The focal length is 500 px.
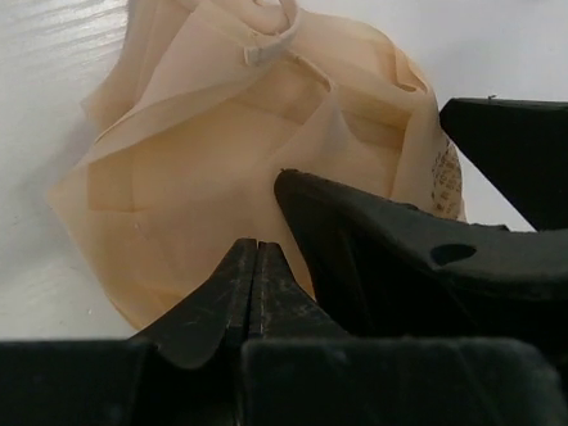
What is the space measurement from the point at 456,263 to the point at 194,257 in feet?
0.323

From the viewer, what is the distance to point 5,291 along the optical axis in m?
0.173

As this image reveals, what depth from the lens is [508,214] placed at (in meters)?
0.304

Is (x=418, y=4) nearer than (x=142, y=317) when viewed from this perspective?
No

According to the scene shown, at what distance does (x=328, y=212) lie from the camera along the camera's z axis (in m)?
0.135

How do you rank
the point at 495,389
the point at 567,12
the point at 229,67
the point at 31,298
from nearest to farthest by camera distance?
the point at 495,389 < the point at 229,67 < the point at 31,298 < the point at 567,12

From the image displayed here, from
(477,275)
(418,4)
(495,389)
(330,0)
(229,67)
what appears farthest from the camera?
(418,4)

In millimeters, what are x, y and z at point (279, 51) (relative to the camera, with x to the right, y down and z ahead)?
(-2, -53, 165)

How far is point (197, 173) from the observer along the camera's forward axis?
0.540ft

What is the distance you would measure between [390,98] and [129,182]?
0.096 metres

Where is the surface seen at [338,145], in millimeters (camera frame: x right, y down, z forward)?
(19, -23, 172)

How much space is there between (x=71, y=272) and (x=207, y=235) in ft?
0.185

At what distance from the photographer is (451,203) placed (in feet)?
0.678

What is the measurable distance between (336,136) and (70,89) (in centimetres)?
9.1

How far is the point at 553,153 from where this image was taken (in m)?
0.167

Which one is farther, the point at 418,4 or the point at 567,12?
the point at 567,12

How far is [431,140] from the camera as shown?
19.2 centimetres

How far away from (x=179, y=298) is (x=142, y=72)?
0.255 ft

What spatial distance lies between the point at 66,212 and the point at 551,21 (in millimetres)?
280

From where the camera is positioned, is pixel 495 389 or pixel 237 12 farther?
pixel 237 12

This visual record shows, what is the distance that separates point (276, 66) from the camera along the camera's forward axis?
0.167 meters

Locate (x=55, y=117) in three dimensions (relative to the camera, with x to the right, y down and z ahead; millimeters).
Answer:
(-77, -32, 166)

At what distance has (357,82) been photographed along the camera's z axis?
6.95 inches
